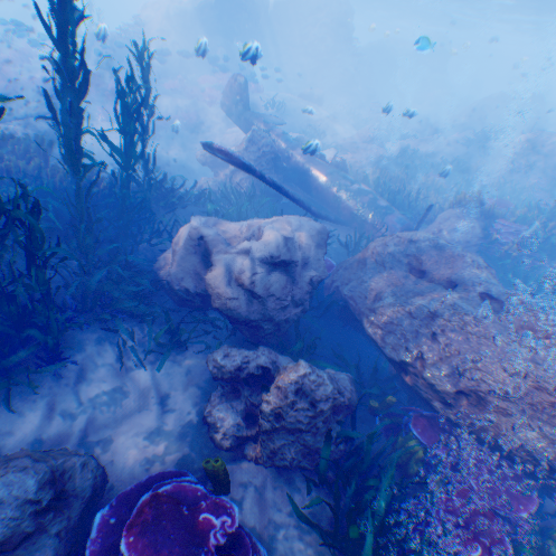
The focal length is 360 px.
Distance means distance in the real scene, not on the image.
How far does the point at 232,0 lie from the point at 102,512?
31.1 metres

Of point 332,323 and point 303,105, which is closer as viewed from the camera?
point 332,323

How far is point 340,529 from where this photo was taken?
4.38m

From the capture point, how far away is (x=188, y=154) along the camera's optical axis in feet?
66.7

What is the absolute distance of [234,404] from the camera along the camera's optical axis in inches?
207

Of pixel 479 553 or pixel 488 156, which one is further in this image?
pixel 488 156

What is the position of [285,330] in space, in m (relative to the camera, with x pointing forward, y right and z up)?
(6.87, 0.13, -1.00)

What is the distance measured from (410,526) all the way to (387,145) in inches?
1009

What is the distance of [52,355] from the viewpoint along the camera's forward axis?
5.38 metres

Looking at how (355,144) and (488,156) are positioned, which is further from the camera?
(488,156)

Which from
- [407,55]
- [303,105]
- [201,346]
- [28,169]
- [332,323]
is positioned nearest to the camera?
[201,346]

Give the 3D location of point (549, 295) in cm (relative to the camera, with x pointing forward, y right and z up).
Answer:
(693, 501, -33)

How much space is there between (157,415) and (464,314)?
5.10m

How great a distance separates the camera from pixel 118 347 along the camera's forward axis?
6.45 m

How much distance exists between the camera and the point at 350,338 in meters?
8.11

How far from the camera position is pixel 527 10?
120 feet

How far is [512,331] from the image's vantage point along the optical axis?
17.9 ft

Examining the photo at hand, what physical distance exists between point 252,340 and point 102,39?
11.0 metres

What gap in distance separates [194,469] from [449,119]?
3804 centimetres

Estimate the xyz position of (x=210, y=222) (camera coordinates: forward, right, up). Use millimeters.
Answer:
(7920, -1520, 1255)

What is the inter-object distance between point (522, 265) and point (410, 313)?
26.5 feet

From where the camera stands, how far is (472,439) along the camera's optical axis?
5.77 meters

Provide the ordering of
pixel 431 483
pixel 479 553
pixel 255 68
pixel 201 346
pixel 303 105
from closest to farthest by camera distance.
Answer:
1. pixel 479 553
2. pixel 431 483
3. pixel 201 346
4. pixel 303 105
5. pixel 255 68
